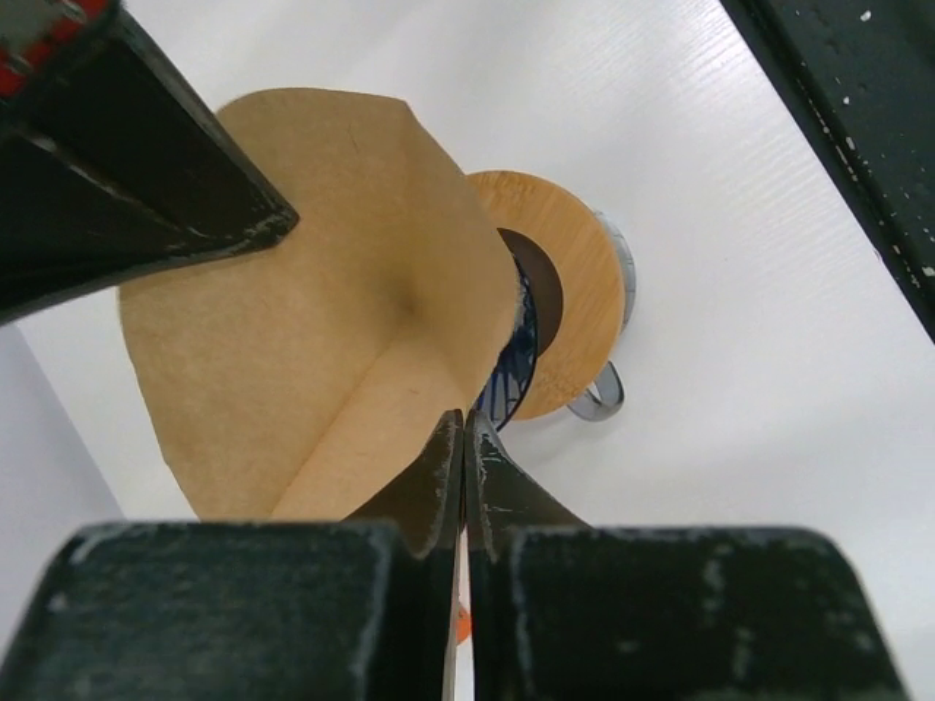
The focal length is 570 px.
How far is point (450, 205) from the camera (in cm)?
16.4
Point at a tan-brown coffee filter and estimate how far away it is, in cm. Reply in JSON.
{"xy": [300, 365], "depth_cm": 16.9}
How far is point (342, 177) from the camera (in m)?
0.159
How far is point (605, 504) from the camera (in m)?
0.385
